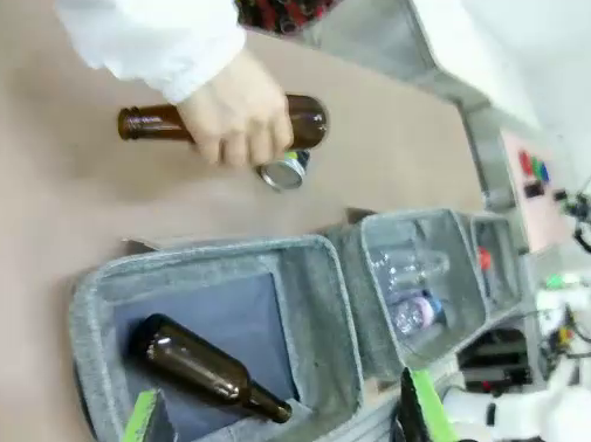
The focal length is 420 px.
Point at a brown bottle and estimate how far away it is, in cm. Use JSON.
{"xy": [165, 346], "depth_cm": 36.8}
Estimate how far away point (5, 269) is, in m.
0.33
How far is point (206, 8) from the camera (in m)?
0.26
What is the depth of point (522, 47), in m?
2.31
